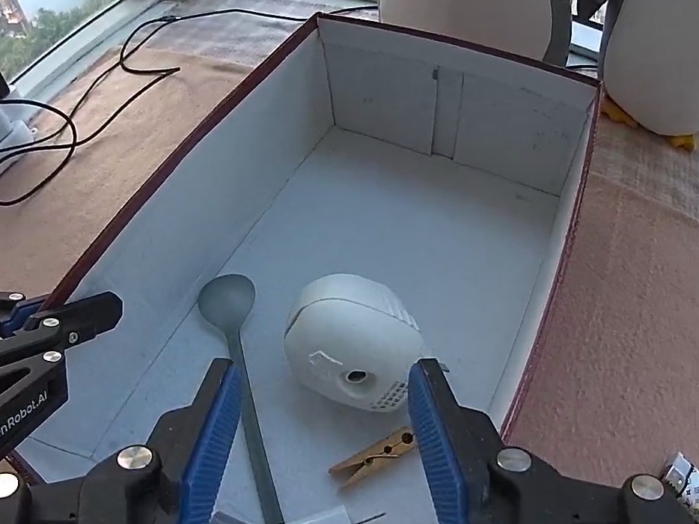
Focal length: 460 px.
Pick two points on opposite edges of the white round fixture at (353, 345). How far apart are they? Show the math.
True size ≈ 5.8 cm
Edge pixels: (328, 397), (383, 285)
Size in pixels = √((383 - 328)² + (397 - 285)²) = 125 px
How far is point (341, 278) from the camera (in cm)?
20.6
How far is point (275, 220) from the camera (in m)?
0.313
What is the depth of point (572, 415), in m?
0.215
